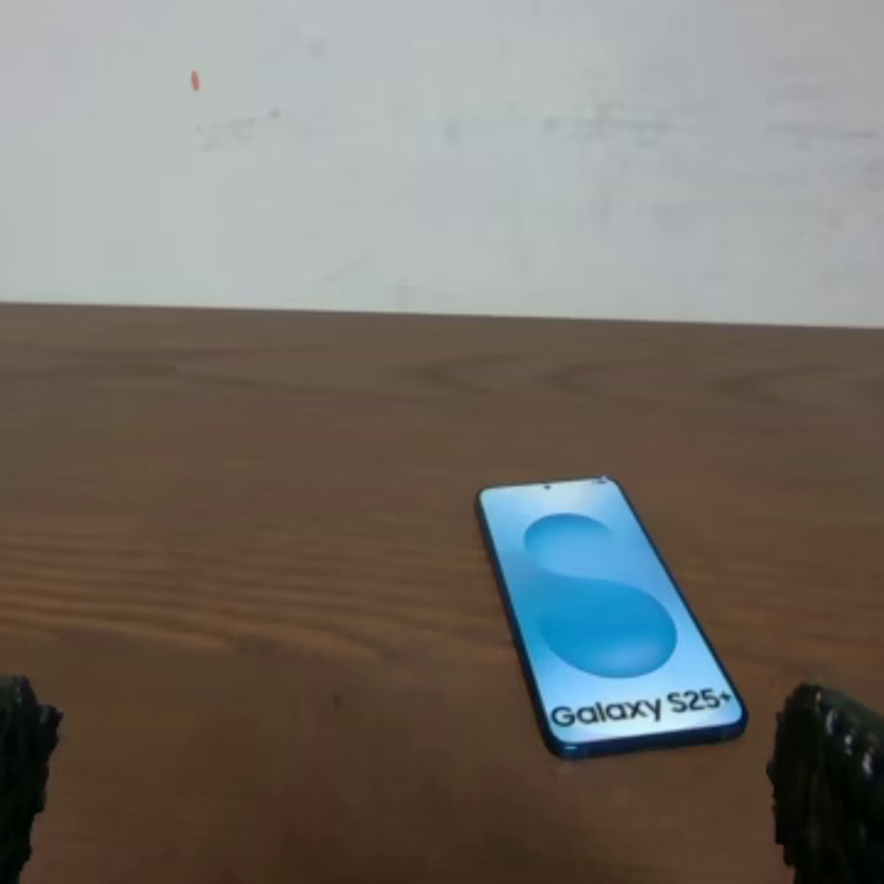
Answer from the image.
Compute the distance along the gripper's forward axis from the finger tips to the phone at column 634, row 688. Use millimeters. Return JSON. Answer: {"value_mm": 157}
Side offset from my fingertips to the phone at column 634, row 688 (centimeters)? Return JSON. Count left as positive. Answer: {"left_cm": -8.2}
